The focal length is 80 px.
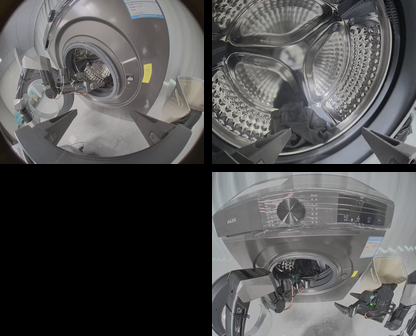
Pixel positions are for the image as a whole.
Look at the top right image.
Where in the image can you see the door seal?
(414, 67)

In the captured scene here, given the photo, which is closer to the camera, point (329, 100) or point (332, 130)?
point (332, 130)

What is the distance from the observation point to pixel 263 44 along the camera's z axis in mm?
212

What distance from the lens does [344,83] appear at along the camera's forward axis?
33.8 centimetres

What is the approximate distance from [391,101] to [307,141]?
184mm

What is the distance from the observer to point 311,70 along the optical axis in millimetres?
295

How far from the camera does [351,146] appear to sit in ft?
0.330

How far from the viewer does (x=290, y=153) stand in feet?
0.318

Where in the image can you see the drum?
(281,18)

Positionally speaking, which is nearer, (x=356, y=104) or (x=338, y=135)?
(x=338, y=135)

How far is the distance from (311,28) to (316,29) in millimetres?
23

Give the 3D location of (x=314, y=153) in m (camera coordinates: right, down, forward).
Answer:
(-0.004, 0.130, 0.103)

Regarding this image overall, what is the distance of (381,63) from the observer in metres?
0.125

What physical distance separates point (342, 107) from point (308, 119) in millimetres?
162

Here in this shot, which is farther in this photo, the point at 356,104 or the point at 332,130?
the point at 356,104

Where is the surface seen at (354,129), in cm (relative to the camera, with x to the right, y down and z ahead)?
(8.2, 9.8, 12.2)

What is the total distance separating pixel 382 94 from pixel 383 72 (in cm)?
4.4

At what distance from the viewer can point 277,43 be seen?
22.2 centimetres

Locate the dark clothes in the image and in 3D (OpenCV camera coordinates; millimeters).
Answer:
(302,122), at (-34, 106, 184)

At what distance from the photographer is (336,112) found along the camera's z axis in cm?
29.1
